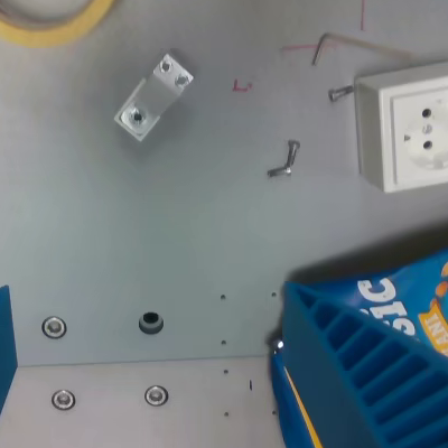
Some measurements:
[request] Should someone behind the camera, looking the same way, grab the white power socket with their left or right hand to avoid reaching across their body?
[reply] right
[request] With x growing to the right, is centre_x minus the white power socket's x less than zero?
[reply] yes
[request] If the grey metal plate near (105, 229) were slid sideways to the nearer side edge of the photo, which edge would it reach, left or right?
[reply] left
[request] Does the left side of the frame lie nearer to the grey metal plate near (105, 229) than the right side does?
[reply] yes
